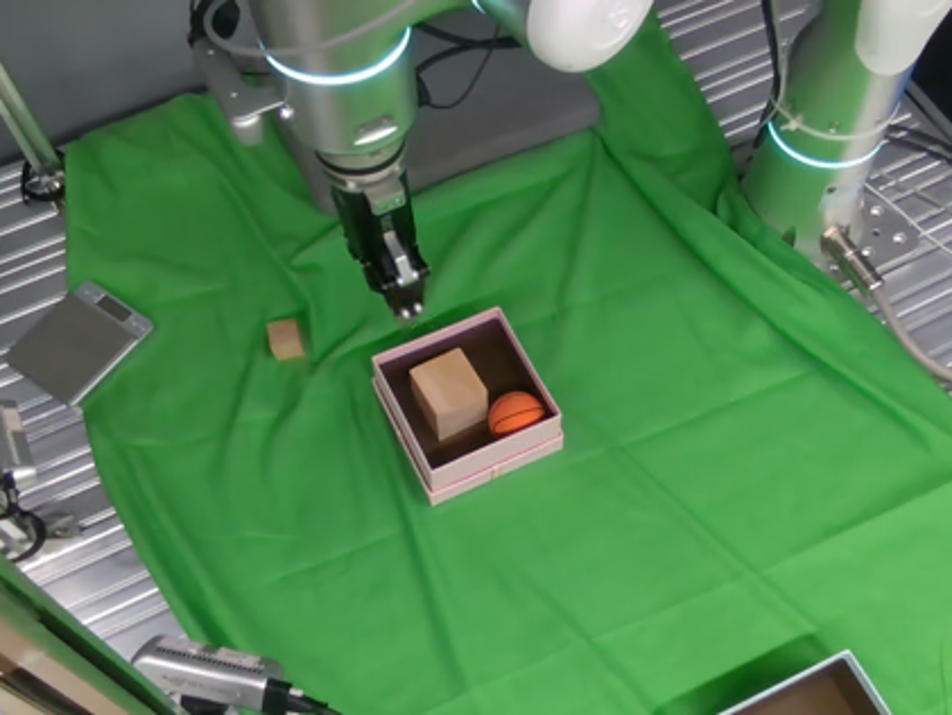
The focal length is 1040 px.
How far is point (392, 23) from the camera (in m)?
0.67
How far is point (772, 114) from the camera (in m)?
1.08
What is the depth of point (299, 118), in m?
0.72
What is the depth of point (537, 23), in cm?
62.5
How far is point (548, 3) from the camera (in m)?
0.61
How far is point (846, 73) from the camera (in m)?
0.97
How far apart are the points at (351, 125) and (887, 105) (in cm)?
57.0
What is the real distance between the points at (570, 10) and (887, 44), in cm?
43.8
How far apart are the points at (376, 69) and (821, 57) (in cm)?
47.9
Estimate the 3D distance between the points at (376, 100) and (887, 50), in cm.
49.5
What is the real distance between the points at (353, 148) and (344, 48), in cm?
9.1
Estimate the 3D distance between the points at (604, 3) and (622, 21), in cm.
2.9
